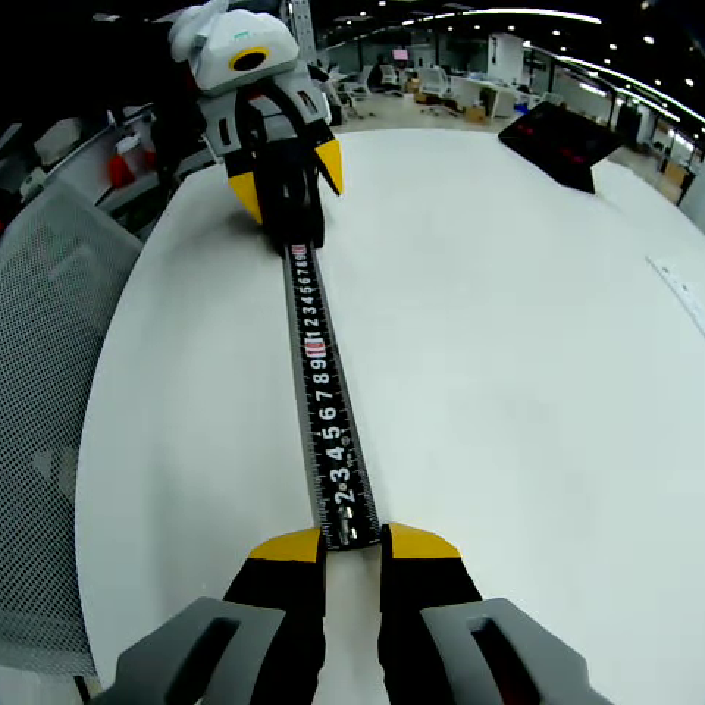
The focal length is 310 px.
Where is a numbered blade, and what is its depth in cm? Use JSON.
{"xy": [348, 522], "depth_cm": 11.7}
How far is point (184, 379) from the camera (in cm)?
17.6
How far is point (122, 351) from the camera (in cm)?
19.6
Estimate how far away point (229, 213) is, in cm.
29.2
